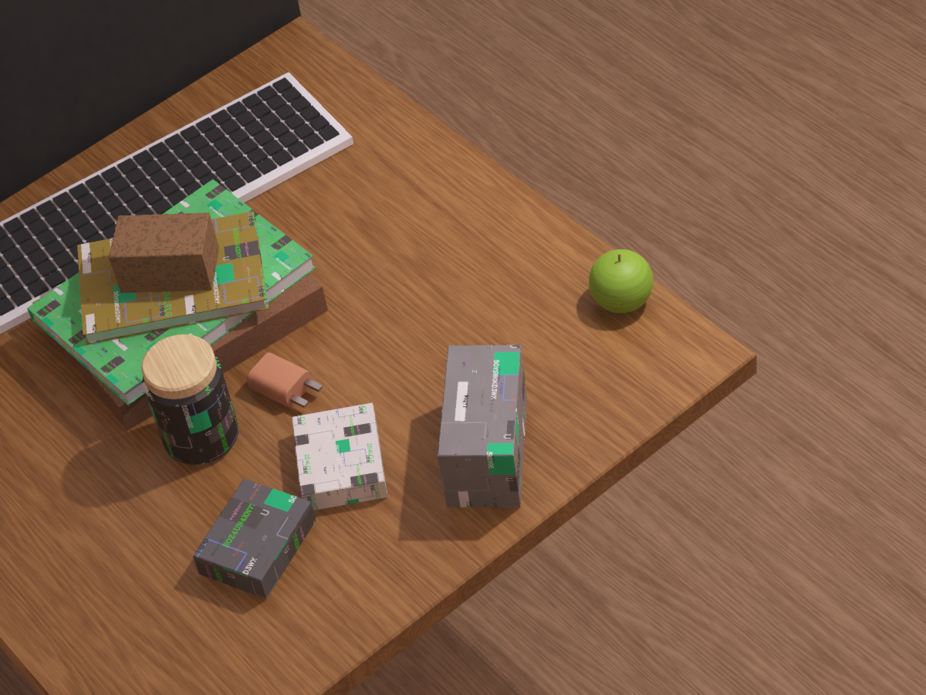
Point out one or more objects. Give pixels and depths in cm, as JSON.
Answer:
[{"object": "box", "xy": [339, 456], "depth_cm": 185.9}]

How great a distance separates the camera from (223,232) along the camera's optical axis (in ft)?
6.549

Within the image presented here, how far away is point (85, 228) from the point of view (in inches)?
82.39

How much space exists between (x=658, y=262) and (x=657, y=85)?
355 millimetres

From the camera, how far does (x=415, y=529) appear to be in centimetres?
183.0

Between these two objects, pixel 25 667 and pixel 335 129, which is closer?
pixel 25 667

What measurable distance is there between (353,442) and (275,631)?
0.636ft

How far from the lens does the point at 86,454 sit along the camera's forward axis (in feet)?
6.311

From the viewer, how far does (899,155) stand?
9.545 ft

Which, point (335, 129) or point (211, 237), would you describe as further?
point (335, 129)

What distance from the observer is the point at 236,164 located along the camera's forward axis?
2.130 meters

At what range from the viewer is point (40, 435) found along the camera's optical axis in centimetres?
194.4

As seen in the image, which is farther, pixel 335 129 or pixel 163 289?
pixel 335 129

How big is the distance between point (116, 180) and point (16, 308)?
7.33 inches

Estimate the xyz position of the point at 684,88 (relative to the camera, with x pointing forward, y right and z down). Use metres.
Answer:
(3.042, 0.327, -0.382)

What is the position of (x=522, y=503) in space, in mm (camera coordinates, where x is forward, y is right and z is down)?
(1837, 53, 139)

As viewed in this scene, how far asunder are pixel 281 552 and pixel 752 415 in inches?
39.30

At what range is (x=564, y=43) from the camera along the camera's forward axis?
3.132 m
